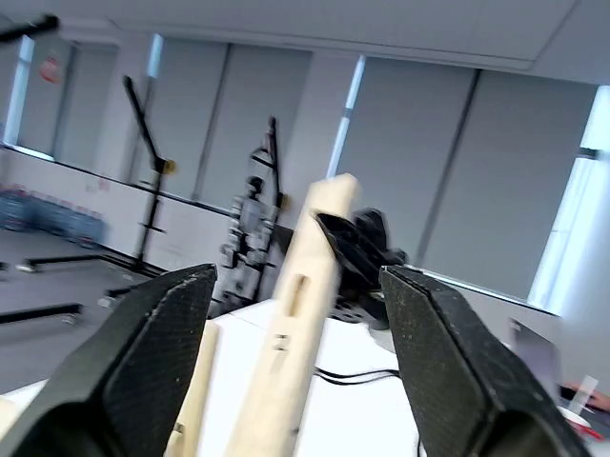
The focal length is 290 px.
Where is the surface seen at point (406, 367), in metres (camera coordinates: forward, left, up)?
(0.078, -0.027, -0.032)

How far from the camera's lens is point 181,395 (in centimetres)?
7.8

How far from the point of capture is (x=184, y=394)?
0.08m

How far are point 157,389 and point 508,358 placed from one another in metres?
0.08

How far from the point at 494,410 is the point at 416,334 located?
2.1cm

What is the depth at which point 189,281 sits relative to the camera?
3.11 inches

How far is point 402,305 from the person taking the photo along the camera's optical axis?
0.08 m

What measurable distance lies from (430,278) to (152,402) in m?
0.08

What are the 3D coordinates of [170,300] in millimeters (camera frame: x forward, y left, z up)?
(69, 32, -12)

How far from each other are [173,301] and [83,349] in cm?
2.1

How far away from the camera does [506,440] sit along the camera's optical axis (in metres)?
0.06

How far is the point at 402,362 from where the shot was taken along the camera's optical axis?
8.1 centimetres

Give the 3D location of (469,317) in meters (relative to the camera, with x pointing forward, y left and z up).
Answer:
(0.065, -0.037, -0.015)

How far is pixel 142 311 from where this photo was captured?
2.50 inches

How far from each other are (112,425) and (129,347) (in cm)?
1.6

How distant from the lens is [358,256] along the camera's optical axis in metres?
0.22

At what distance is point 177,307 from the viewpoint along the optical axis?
2.82 inches
